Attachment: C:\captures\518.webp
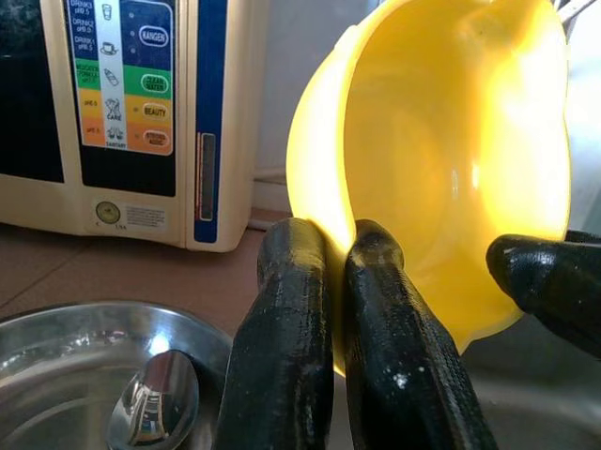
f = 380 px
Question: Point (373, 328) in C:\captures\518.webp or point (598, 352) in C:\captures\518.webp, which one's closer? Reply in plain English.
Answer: The closer one is point (373, 328) in C:\captures\518.webp.

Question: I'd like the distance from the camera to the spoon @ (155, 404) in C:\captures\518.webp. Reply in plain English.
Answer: Close to 7.1 inches.

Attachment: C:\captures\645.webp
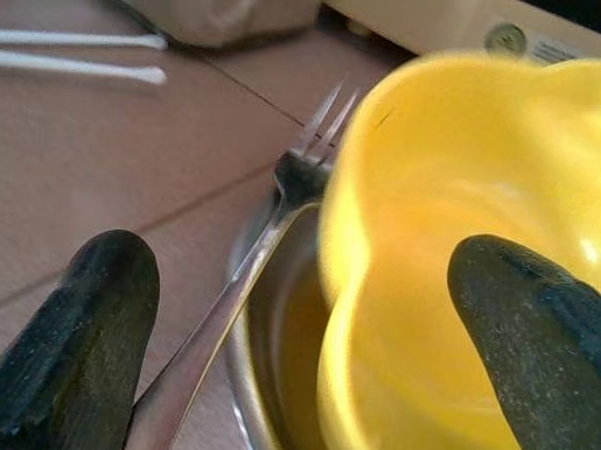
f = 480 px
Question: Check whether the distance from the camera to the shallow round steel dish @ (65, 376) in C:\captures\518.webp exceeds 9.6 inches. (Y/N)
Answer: N

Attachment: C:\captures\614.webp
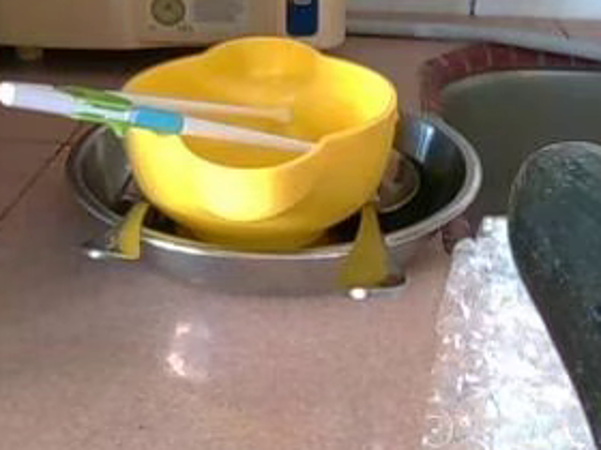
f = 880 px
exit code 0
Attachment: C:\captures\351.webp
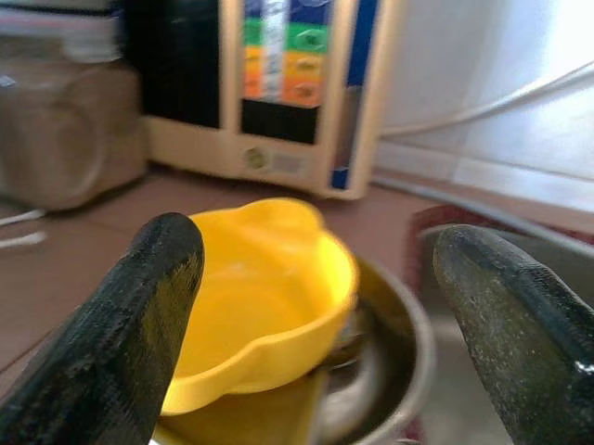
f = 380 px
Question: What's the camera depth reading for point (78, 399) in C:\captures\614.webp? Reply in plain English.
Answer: Roughly 10.4 inches from the viewpoint.

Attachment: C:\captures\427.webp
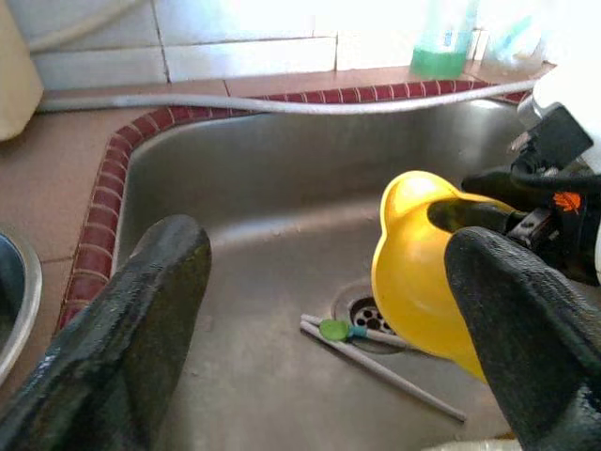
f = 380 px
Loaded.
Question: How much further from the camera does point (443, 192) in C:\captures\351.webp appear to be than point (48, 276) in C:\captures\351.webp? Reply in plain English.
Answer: 7.8 inches.

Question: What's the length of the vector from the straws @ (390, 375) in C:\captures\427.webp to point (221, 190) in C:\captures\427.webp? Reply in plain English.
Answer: 9.5 inches

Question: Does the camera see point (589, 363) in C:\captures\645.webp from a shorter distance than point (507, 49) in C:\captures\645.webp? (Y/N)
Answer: Y

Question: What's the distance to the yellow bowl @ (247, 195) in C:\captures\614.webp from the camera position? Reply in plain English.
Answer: About 11.3 inches from the camera.

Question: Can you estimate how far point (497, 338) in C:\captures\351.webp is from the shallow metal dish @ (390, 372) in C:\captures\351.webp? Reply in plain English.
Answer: Somewhere around 4.5 inches.

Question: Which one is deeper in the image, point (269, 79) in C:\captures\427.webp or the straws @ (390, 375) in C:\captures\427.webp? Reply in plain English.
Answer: That would be point (269, 79) in C:\captures\427.webp.

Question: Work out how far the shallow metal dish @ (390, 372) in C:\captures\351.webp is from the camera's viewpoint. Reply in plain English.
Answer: The camera is 7.1 inches from the shallow metal dish @ (390, 372) in C:\captures\351.webp.

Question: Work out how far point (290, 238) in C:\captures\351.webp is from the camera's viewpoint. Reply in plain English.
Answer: Depth: 9.1 inches.

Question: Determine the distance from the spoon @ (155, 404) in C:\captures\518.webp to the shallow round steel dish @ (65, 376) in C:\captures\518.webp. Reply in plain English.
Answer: Roughly 2.1 inches.

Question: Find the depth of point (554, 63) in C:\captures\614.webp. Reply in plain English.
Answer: It's about 23.1 inches away.

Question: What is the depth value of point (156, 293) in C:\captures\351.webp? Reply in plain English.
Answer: 2.7 inches, roughly.

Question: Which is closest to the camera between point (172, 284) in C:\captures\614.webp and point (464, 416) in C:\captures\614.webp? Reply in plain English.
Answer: I'd say point (464, 416) in C:\captures\614.webp.

